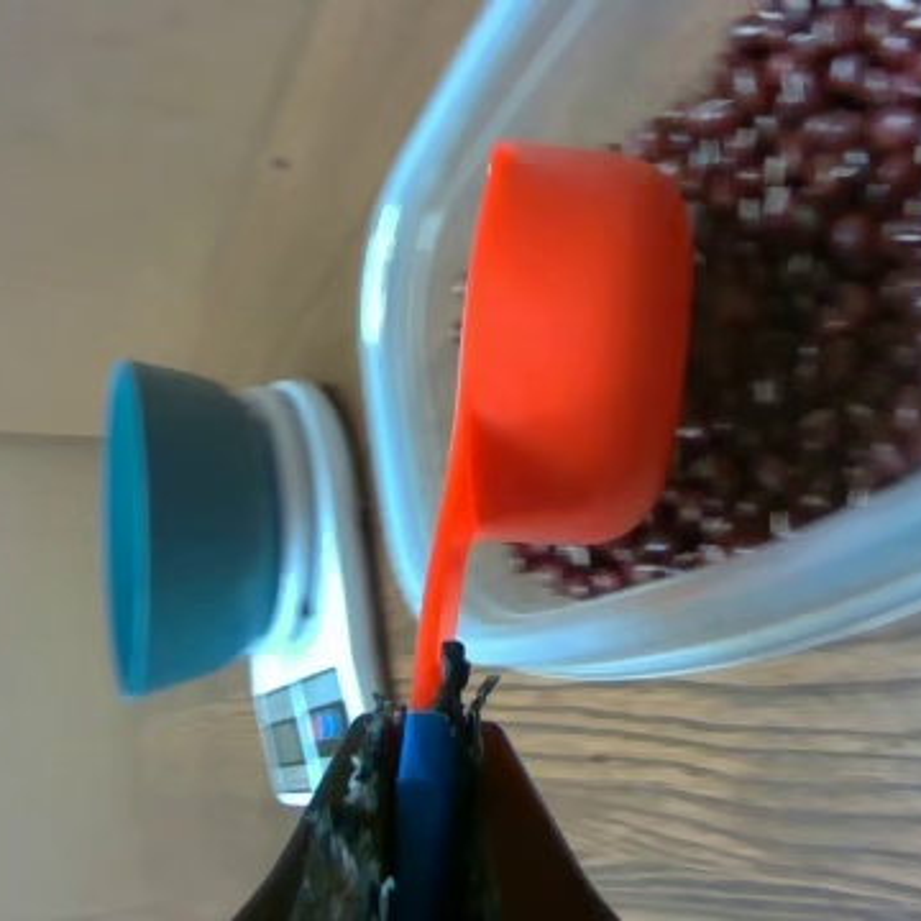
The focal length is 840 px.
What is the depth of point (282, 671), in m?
0.44
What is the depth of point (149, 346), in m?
0.89
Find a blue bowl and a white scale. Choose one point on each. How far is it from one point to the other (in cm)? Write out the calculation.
Blue bowl: at (190, 482), depth: about 35.2 cm
White scale: at (315, 661), depth: about 40.0 cm
Gap in the image plane: about 9.9 cm
Depth gap = 40.0 - 35.2 = 4.8 cm
Straight-line distance = sqrt(gap in the image plane^2 + depth gap^2) = sqrt(9.9^2 + 4.8^2) = 11.0 cm
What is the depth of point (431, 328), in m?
0.20
